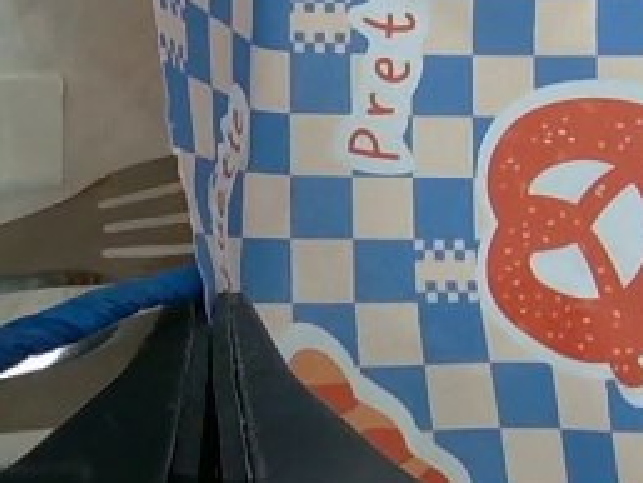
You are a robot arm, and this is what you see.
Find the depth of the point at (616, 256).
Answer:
Around 19.8 cm.
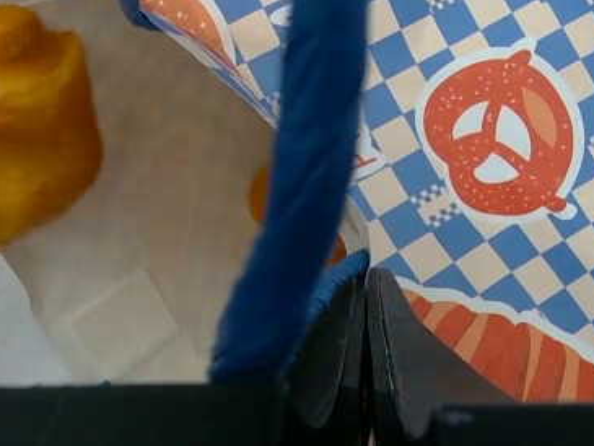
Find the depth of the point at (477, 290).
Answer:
Around 17.7 cm.
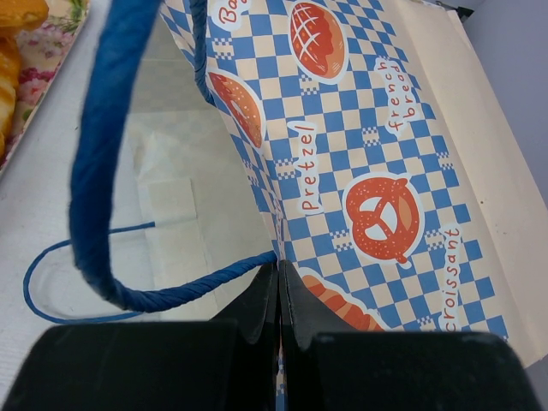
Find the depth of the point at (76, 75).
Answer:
Around 36.7 cm.
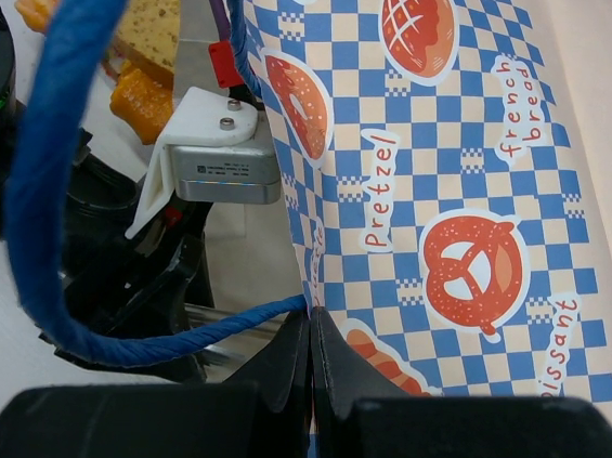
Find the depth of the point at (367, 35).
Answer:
Around 21.9 cm.
